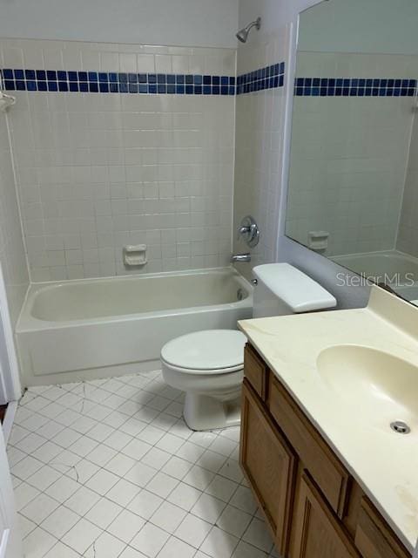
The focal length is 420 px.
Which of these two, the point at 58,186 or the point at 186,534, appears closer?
the point at 186,534

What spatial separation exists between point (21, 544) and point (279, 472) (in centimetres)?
89

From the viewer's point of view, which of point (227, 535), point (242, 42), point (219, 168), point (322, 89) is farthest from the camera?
point (219, 168)

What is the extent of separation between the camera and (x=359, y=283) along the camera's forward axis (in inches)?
65.4

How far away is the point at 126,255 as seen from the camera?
2.92 m

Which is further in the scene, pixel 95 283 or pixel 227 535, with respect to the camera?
pixel 95 283

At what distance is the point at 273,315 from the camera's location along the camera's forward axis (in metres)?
1.88

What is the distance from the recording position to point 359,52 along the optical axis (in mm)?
1677

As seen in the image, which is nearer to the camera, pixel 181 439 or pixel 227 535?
pixel 227 535

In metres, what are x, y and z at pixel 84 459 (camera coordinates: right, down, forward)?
(-0.55, 0.80, 1.85)

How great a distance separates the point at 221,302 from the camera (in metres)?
3.05

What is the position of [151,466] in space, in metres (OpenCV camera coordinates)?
(-0.25, 0.81, 1.81)

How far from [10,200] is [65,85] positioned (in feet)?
2.51

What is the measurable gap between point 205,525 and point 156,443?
49 cm

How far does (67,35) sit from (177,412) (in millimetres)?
2209

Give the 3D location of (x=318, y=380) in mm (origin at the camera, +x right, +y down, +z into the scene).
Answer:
(285, 265, 1090)

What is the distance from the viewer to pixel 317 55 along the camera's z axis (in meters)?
1.88

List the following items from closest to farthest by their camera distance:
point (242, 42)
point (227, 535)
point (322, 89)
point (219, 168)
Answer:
point (227, 535) < point (322, 89) < point (242, 42) < point (219, 168)

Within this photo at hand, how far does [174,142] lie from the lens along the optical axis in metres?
2.77

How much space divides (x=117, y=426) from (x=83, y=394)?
0.37 metres

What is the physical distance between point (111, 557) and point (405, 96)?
1.85m

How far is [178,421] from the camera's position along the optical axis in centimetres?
208

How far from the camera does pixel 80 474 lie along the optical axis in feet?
5.80
